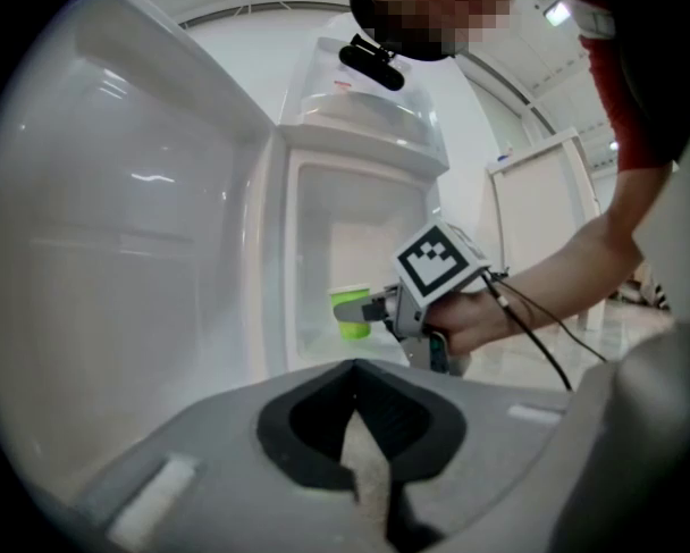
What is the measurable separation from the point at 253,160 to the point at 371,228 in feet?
1.009

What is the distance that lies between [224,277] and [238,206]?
0.079m

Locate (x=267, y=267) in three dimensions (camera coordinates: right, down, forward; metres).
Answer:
(-0.087, -0.010, 0.181)

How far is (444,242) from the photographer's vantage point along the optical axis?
0.464 feet

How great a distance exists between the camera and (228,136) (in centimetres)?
14.1

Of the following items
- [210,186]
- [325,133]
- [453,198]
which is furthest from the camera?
[453,198]

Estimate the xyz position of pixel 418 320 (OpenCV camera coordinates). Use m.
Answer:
(0.071, 0.043, 0.155)

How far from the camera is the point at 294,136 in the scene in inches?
7.79

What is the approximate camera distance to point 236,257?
0.162 meters

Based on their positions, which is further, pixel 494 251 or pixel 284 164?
pixel 494 251

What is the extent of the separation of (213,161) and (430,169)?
0.331 metres

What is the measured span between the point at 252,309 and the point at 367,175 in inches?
10.21

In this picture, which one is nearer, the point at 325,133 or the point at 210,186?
the point at 210,186

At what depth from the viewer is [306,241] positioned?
37.6 cm

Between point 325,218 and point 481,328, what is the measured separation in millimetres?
360

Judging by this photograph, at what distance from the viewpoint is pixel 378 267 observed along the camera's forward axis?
421 mm

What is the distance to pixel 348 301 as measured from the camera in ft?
0.738

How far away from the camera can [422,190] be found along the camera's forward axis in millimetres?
280

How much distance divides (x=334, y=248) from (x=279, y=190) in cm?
20.9

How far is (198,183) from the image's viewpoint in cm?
12.2

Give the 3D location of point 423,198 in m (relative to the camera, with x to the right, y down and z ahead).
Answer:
(0.144, -0.144, 0.282)

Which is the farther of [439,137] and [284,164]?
[439,137]

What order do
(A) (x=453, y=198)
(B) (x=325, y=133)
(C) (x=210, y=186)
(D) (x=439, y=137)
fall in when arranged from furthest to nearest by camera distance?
(A) (x=453, y=198) > (D) (x=439, y=137) > (B) (x=325, y=133) > (C) (x=210, y=186)
